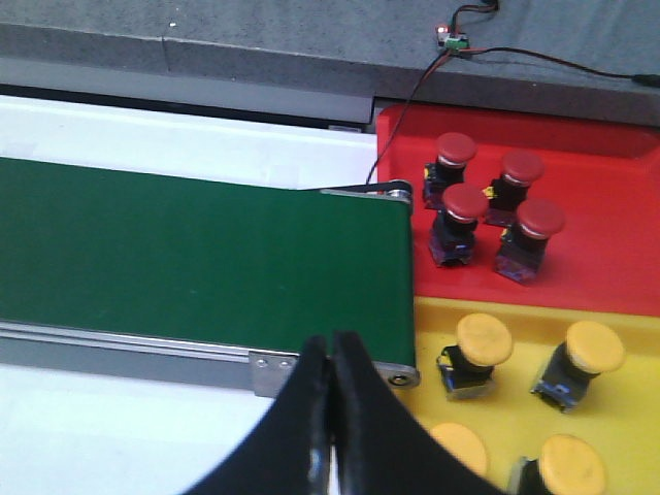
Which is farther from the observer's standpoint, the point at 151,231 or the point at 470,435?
the point at 151,231

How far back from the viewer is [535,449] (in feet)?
1.214

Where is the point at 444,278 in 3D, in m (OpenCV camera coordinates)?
(0.107, 0.039, 0.461)

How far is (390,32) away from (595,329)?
371 millimetres

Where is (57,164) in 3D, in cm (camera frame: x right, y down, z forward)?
(-22.5, -5.9, 42.7)

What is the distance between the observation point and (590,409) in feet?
1.283

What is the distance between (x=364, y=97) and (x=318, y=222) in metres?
0.218

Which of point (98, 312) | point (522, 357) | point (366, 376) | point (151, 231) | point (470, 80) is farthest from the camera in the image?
point (470, 80)

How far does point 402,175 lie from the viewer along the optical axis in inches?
21.40

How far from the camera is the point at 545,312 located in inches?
16.17

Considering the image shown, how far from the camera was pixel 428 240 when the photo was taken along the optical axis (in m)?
0.485

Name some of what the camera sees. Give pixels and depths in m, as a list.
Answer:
- red tray [599, 259]: 0.486 m
- green conveyor belt [206, 259]: 0.378 m
- yellow tray [516, 413]: 0.386 m

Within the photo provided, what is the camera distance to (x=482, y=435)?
0.374 meters

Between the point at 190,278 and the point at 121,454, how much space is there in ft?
0.425

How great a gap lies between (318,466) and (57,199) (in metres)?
0.403

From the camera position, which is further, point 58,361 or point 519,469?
point 58,361

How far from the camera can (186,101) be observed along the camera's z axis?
1.934 ft

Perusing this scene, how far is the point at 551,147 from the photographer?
58.1cm
